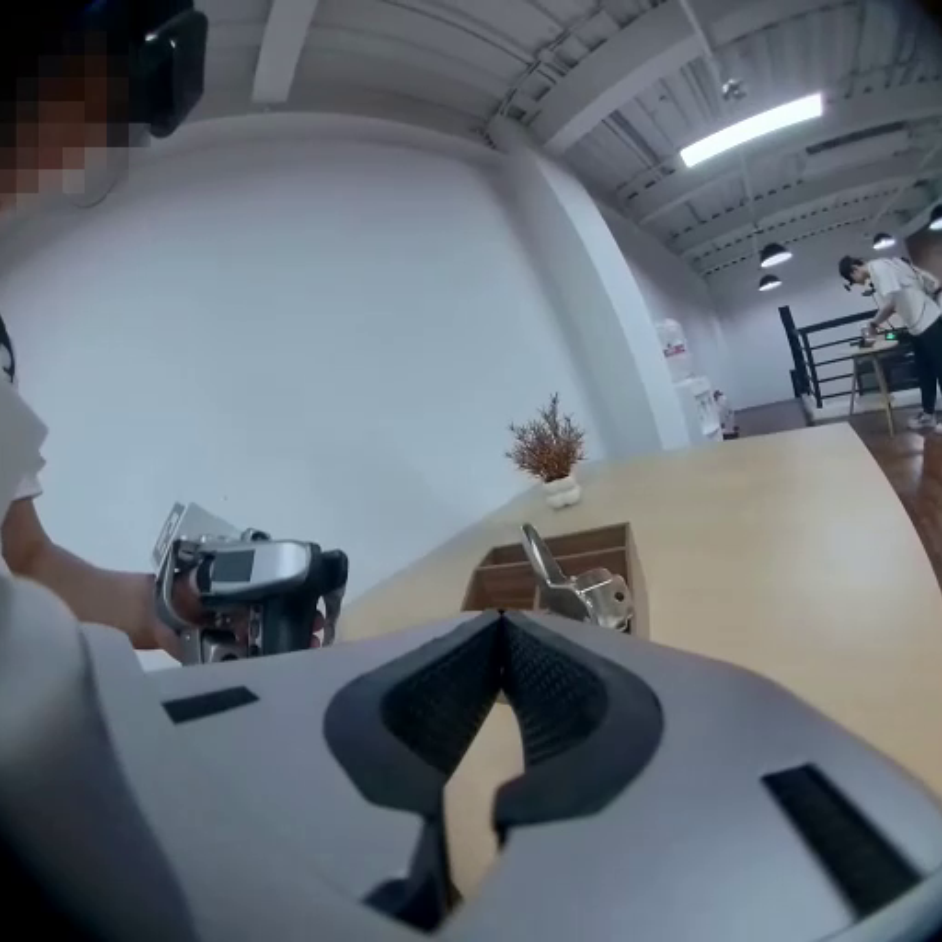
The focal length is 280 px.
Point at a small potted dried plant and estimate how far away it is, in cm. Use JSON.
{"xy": [551, 442], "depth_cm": 65.0}
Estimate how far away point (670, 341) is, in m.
1.582
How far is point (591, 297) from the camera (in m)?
1.177
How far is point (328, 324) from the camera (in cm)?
63.2
